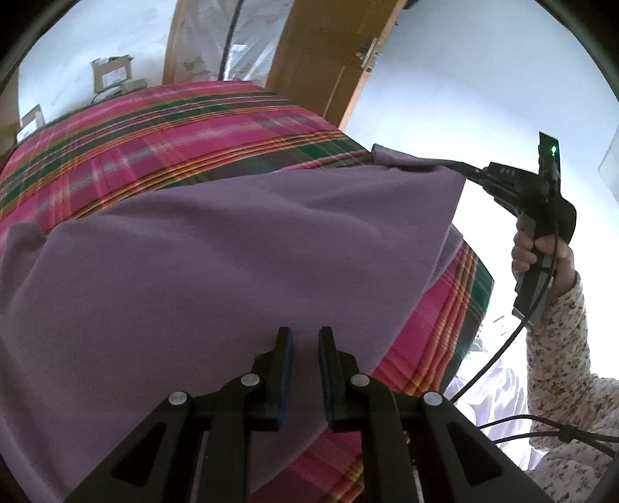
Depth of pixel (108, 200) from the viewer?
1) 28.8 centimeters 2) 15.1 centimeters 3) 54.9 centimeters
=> 2
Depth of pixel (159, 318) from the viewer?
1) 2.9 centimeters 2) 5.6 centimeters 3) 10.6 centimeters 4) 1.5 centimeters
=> 3
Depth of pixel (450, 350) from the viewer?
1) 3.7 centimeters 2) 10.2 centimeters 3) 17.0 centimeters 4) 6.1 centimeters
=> 3
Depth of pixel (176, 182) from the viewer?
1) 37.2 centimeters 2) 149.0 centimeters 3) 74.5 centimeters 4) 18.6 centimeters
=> 4
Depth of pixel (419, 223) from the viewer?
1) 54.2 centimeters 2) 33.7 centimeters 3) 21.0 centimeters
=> 3
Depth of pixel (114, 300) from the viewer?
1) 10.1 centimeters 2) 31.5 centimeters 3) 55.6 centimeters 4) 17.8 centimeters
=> 1
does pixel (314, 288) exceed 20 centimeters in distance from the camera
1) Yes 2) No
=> 2
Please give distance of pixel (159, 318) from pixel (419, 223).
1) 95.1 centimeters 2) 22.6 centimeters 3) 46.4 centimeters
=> 2
